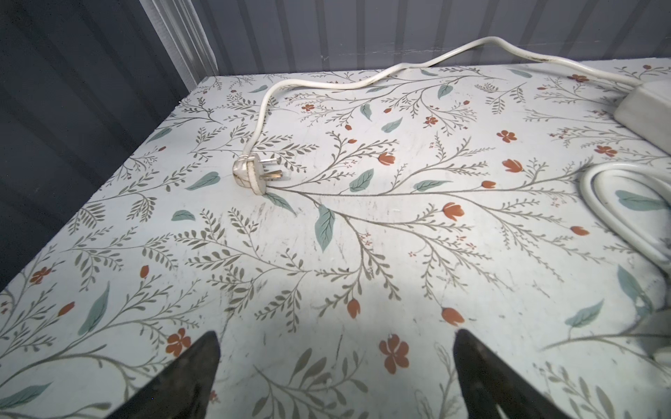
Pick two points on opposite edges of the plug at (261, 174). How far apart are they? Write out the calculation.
Real size ≈ 4.0 cm
Opposite edges: (233, 169), (281, 178)
Size in the image = √((281 - 233)² + (178 - 169)²) = 49 px
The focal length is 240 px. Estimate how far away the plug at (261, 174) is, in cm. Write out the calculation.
Depth = focal length × real size / size in the image = 240 × 4.0 / 49 = 19.6 cm
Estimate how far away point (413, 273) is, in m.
0.154
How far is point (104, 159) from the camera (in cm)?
27.3
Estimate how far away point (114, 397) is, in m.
0.129
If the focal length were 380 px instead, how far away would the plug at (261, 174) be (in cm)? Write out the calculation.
Depth = focal length × real size / size in the image = 380 × 4.0 / 49 = 31.0 cm
